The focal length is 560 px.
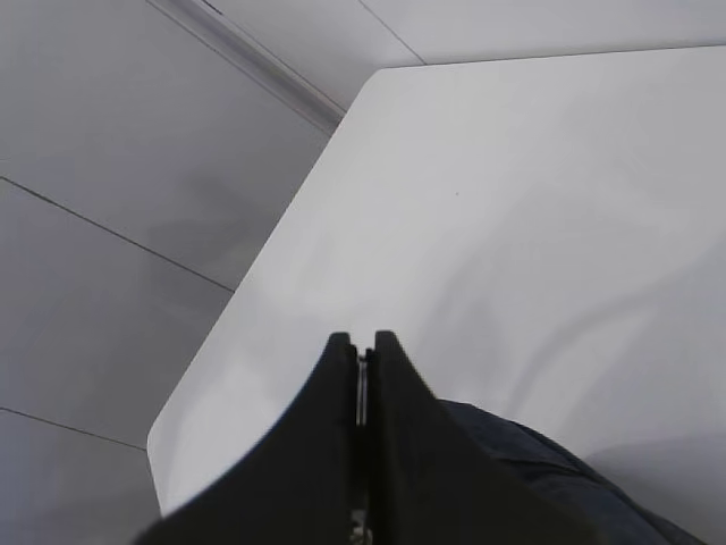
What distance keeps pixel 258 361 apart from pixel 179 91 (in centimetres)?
63.8

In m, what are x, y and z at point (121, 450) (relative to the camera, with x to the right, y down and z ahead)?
(-0.592, 0.481, 1.366)

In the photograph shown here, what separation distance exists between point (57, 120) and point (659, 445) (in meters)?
1.078

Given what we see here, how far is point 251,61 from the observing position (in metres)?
1.084

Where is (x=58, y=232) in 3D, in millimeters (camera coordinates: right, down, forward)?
(-612, -40, 1119)

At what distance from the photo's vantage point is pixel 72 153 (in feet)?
3.467

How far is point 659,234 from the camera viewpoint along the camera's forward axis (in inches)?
13.35

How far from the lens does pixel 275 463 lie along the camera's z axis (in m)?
0.072

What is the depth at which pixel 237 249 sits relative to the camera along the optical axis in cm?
127.0

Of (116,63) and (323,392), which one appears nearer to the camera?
(323,392)

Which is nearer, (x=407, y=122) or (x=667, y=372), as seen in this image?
(x=667, y=372)

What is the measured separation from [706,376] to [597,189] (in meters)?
0.156

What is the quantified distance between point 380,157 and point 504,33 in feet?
0.692

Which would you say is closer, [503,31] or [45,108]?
[503,31]

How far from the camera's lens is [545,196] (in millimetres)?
430

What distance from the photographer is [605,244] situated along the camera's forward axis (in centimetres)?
36.5

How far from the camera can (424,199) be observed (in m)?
0.557

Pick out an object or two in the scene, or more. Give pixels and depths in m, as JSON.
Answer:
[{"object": "pale wall panels", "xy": [125, 182], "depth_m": 1.116}]
